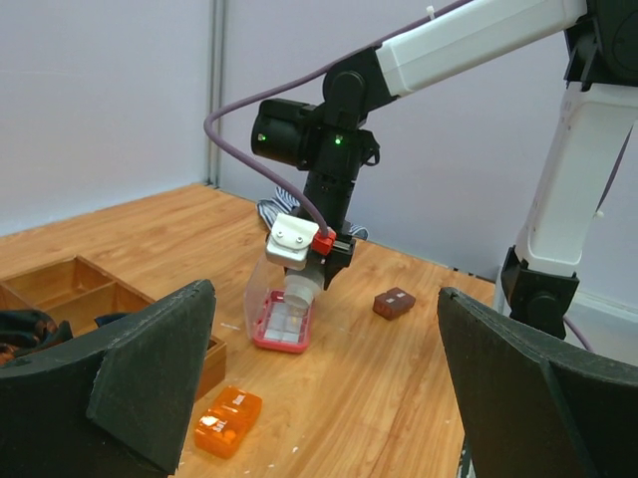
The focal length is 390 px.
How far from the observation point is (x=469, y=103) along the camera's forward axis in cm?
71.8

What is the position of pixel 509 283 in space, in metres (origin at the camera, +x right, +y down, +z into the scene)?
(0.217, 0.048, 0.455)

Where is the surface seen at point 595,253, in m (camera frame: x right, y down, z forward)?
(0.492, 0.020, 0.700)

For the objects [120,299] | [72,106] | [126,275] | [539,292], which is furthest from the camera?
[72,106]

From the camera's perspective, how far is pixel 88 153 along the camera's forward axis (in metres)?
0.71

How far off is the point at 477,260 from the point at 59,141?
0.81m

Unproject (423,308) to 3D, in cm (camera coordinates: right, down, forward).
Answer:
(15.1, 10.1, 59.8)

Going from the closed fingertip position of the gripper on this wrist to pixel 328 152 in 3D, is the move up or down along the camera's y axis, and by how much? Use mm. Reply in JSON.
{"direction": "up", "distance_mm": 117}

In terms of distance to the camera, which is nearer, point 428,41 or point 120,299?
point 428,41

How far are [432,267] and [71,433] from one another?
0.70 m

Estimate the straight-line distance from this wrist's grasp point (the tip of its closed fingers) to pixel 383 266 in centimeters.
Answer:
56.3

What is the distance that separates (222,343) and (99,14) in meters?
0.62

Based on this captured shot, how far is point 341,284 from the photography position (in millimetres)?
624

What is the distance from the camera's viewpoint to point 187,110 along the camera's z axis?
0.89 meters

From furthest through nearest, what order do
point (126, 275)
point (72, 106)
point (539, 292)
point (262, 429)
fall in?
point (72, 106) → point (126, 275) → point (539, 292) → point (262, 429)

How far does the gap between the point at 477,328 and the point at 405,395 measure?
1.162 feet

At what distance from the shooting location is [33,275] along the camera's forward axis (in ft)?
1.49

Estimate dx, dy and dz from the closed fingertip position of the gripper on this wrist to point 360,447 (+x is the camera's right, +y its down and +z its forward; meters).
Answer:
(0.034, 0.174, 0.213)

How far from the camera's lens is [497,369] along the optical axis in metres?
0.10

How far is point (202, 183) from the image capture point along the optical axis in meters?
1.01

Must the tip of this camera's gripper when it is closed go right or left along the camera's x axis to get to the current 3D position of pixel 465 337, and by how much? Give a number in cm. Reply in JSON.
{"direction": "right", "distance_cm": 4.3}

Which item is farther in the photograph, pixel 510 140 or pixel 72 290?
pixel 510 140

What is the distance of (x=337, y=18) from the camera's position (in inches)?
30.39

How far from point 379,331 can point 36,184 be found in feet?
2.01

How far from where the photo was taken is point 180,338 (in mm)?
116

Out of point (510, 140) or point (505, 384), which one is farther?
point (510, 140)

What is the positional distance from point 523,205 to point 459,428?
48.8cm
